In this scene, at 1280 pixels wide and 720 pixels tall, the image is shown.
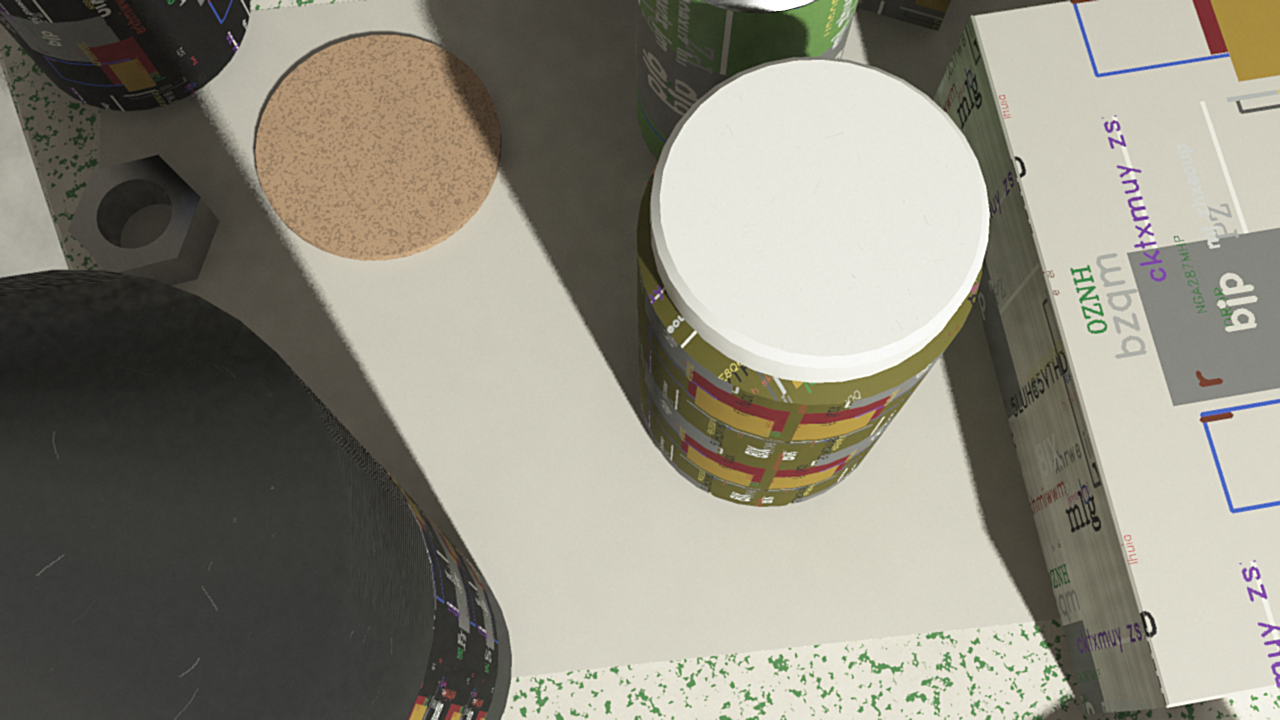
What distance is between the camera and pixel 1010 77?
388 mm

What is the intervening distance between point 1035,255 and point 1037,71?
0.193 feet

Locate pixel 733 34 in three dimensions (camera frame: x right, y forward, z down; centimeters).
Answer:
(2.5, 34.7, -8.8)

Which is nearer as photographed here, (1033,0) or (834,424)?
(834,424)

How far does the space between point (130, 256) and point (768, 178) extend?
0.782 ft

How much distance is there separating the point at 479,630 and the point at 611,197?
18.0 centimetres

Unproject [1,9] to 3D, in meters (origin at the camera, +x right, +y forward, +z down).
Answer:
(-0.197, 0.397, -0.108)

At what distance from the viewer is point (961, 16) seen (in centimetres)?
46.9

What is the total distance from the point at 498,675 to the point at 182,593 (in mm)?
221

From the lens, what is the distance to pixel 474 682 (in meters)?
0.320

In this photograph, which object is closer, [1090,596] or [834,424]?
[834,424]

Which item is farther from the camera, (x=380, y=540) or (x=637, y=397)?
(x=637, y=397)

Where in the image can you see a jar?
(800, 273)

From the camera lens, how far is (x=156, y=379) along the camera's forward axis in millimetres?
162

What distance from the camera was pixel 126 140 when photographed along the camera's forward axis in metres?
0.456

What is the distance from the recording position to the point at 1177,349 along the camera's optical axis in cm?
36.3

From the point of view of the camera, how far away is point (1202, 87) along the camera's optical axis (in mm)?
387

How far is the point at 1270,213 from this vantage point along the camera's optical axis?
1.231ft
